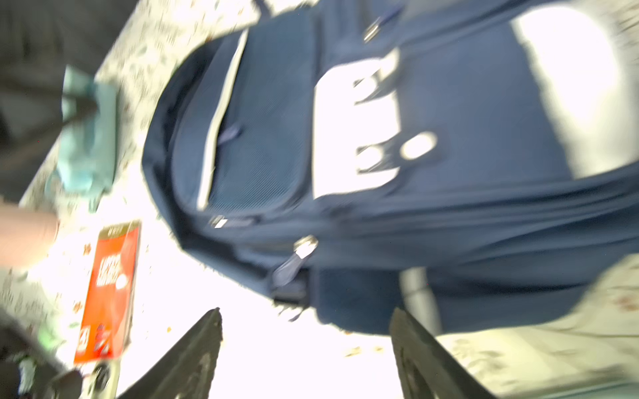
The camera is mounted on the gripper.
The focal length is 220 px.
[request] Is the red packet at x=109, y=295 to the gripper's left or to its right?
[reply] Left!
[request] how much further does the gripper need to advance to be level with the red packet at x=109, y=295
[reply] Still 5.9in.
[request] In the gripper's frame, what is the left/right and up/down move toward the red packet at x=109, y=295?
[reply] It's 10.3in left and 6.3in down in the gripper's frame.
